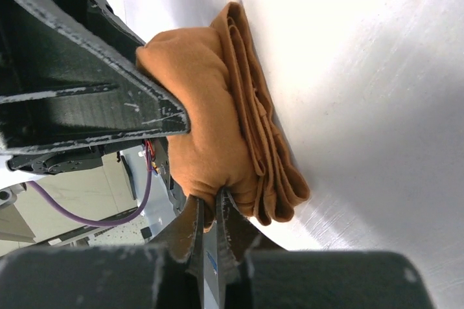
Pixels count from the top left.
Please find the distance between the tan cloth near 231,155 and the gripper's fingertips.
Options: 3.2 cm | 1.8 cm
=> 3.2 cm
